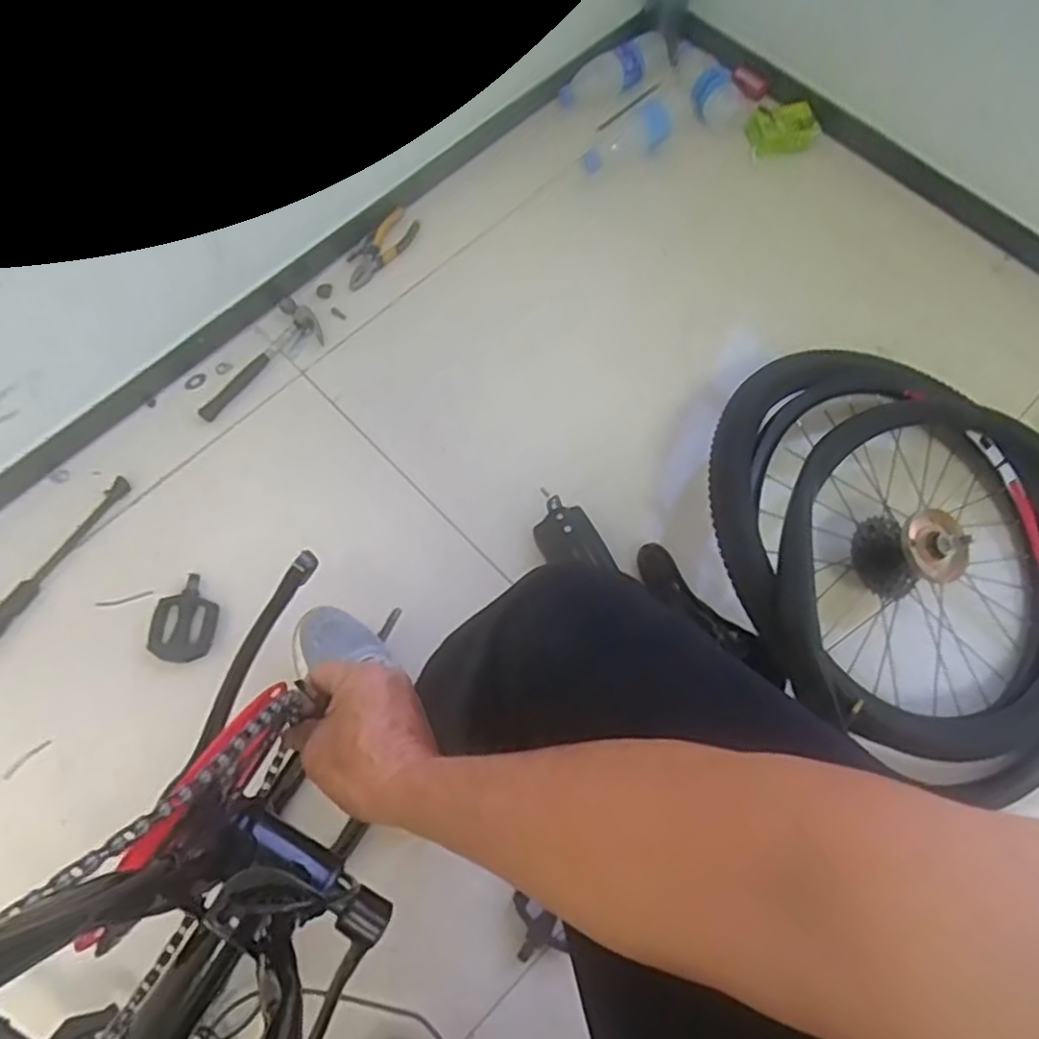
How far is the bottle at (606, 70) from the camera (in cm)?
115.2
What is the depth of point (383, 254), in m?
1.096
